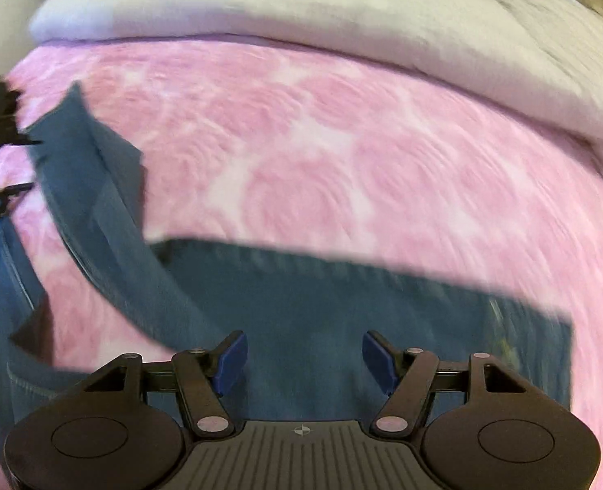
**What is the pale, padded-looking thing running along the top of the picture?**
It is a roll or fold of soft, cream-coloured fabric.

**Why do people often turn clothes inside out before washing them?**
It helps protect the outer side from fading and wear.

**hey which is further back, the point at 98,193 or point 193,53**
Point 193,53 is further away.

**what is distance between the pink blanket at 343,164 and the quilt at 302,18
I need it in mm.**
Roughly 295 mm in a straight line.

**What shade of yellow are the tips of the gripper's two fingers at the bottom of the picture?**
They're not yellow; they're blue.

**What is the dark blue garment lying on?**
A pink patterned bed cover

